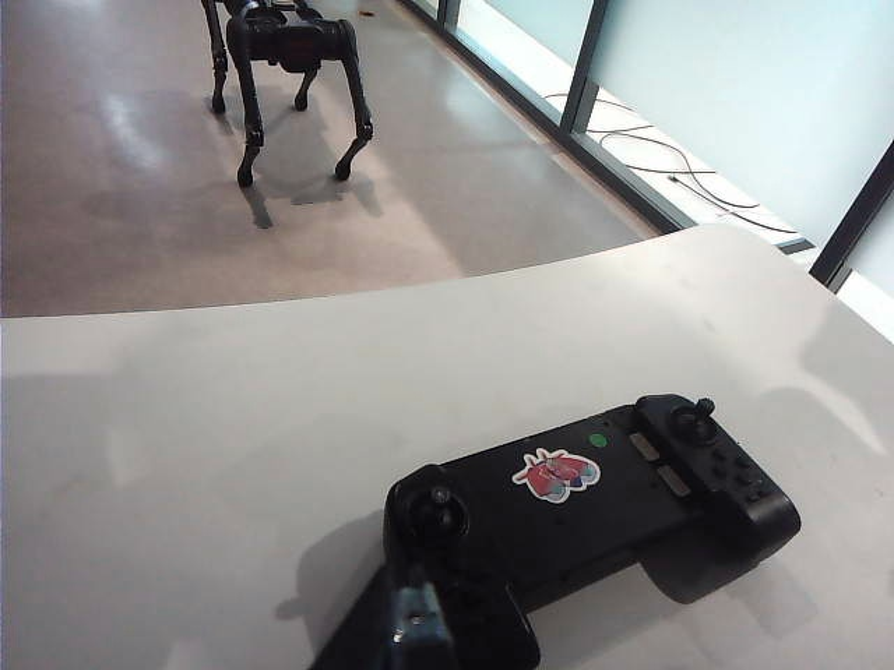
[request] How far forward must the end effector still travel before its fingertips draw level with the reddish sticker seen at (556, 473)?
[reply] 206 millimetres
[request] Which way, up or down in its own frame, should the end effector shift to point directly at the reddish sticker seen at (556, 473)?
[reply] down
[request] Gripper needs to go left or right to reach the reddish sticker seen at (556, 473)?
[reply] right
